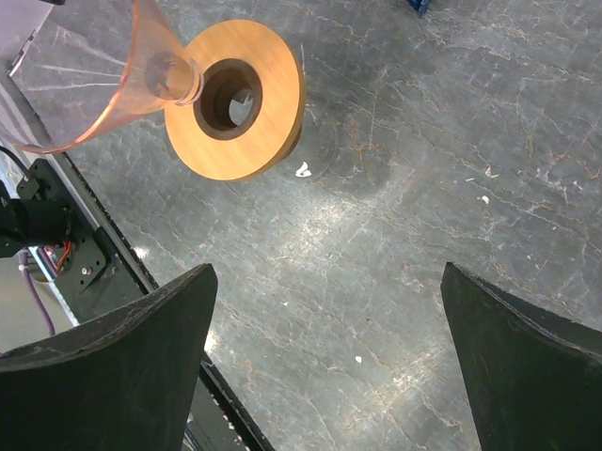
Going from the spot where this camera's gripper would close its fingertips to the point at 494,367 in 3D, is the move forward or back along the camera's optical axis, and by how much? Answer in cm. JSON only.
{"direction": "back", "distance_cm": 5.0}

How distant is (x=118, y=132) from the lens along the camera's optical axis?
555 mm

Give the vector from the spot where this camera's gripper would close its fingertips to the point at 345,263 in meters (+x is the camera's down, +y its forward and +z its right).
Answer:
(0.022, 0.274, 0.037)

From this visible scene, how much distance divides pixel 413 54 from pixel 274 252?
252 millimetres

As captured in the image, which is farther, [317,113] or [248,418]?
[248,418]

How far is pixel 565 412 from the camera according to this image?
0.223ft

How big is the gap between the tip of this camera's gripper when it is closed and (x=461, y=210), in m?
0.268

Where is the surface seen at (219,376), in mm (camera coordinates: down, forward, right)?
(181, 492, -96)

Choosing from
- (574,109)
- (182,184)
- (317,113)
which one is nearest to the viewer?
(574,109)

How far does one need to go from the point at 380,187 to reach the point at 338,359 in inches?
7.33

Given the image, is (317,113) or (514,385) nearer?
(514,385)

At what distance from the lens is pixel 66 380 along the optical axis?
0.070m

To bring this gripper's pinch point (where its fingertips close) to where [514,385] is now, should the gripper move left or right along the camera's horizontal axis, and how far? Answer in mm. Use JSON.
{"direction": "right", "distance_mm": 38}

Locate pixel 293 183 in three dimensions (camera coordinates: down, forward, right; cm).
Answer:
(-4.6, 44.8, -0.7)

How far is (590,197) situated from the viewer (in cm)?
32.9

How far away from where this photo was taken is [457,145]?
14.76 inches

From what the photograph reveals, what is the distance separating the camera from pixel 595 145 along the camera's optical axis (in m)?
0.327

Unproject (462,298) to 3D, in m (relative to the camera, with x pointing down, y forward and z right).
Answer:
(0.023, 0.123, 0.051)

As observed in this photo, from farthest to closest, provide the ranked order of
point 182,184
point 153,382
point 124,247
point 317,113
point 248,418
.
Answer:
point 124,247 → point 182,184 → point 248,418 → point 317,113 → point 153,382

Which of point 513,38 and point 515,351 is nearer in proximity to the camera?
point 515,351

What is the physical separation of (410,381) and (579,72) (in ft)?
1.062

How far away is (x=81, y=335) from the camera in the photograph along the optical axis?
89 millimetres

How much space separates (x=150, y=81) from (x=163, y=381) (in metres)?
0.185

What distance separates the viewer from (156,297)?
11.4cm

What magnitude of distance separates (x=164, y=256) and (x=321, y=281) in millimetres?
214

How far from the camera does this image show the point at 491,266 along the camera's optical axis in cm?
36.3
